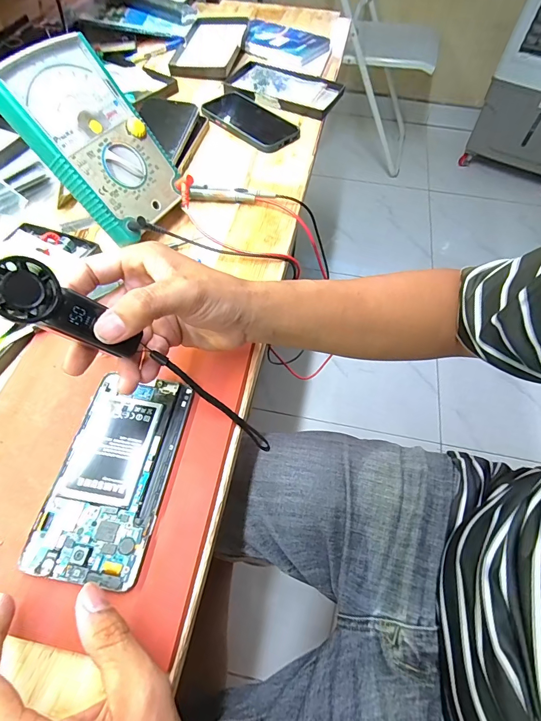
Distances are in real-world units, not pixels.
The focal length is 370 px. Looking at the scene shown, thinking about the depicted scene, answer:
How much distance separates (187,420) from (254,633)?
0.822 meters

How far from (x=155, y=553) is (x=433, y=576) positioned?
10.69 inches

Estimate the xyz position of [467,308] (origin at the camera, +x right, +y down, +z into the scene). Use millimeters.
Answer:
(173, -46, 322)

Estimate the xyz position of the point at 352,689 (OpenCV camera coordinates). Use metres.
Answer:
(0.076, 0.307, 0.343)

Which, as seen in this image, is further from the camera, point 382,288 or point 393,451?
point 393,451

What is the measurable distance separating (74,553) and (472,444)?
1.125 m

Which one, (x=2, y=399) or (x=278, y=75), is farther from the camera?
(x=278, y=75)

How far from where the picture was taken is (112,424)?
0.282 metres

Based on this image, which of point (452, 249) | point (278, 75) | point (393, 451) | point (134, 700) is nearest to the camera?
point (134, 700)

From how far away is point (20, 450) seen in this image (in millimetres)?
281

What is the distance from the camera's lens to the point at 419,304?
330 millimetres

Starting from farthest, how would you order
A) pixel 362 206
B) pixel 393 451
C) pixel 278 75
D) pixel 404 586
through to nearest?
pixel 362 206 > pixel 278 75 > pixel 393 451 > pixel 404 586

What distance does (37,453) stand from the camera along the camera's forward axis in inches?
11.03

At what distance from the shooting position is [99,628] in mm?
193

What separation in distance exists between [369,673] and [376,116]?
2.174m

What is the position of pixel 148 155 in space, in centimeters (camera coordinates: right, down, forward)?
(-13.0, -21.9, 39.2)

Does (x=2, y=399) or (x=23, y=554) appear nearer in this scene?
(x=23, y=554)

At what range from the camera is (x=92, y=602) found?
0.204 m

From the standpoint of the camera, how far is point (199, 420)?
290mm

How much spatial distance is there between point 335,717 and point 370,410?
809 millimetres

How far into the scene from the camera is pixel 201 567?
25.0cm

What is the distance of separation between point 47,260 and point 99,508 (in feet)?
0.853

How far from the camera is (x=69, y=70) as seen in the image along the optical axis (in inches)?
13.59
